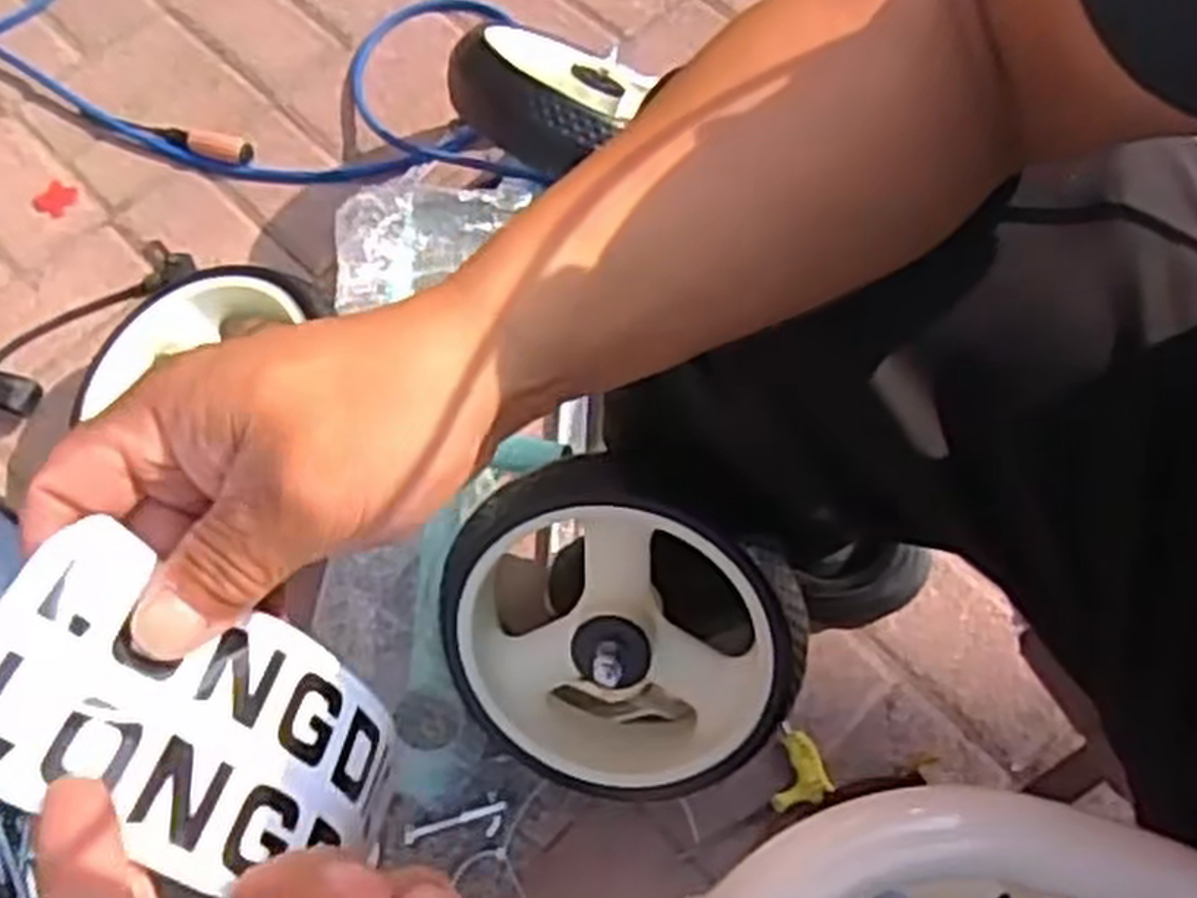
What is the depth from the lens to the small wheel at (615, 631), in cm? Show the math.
Edges: (440, 626), (807, 626)
Real size across the line of sight: about 24.3 cm
Apparent size = 807 - 440 = 367 px
Focal length: about 1120 px
Depth = focal length * real size / apparent size = 1120 * 24.3 / 367 = 74.2 cm
